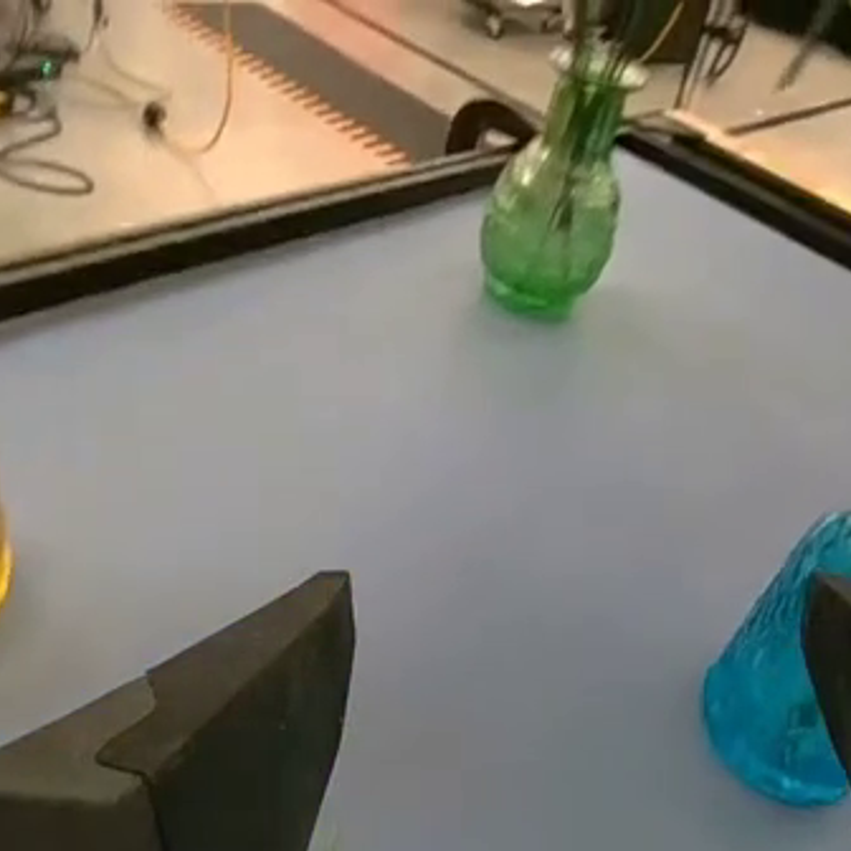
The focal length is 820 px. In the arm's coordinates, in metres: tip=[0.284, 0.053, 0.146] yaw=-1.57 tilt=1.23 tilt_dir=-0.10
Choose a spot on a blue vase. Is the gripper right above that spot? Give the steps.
Blue vase: at (768, 674)
Going straight down, the gripper lands: below the picture
Offset right in the picture ≈ 0.110 m
Offset up in the picture ≈ 0.088 m
Picture right, in the arm's axes = (cos(yaw), sin(yaw)) = (cos(-1.57), sin(-1.57)) = (0.001, -1.000)
Picture up, in the arm's axes = (-sin(yaw), cos(yaw)) = (1.000, 0.001)
Move = offset right × picture right + offset up × picture up = 0.110 × (0.001, -1.000) + 0.088 × (1.000, 0.001) = (0.088, -0.110) m
Goal = tip + move = (0.284, 0.053) + (0.088, -0.110) = (0.372, -0.057) m
Length of the move = √(0.088² + (-0.110)²) = 0.141 m
Lined up (within 0.02 m)? 0.141 ≥ 0.02, so no
